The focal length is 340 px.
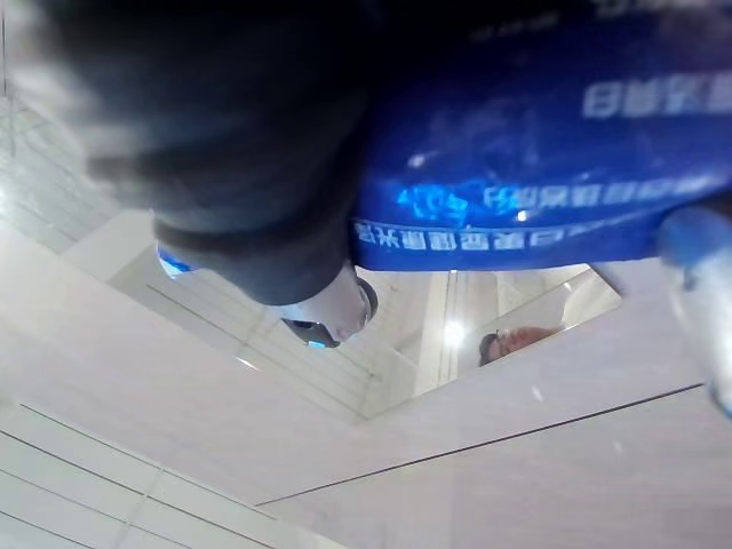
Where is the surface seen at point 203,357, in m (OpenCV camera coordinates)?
(-0.284, 0.131, 0.643)

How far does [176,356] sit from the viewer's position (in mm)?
660

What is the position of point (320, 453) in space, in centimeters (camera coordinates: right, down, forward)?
(-8.0, 38.3, 79.4)

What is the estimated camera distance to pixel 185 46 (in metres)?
0.09

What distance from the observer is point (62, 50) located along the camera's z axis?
0.10 metres

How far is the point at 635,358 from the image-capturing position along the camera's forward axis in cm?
44.7

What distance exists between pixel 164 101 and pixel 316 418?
2.203 feet

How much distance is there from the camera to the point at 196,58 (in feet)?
0.32

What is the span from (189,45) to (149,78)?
0.02 metres

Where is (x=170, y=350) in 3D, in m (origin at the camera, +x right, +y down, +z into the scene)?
(-0.347, 0.120, 0.651)

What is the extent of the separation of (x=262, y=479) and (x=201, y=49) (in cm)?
112.9

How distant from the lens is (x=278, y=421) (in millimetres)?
739

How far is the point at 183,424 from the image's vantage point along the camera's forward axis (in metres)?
0.86

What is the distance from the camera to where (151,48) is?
9.4cm

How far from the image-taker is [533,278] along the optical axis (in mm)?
406
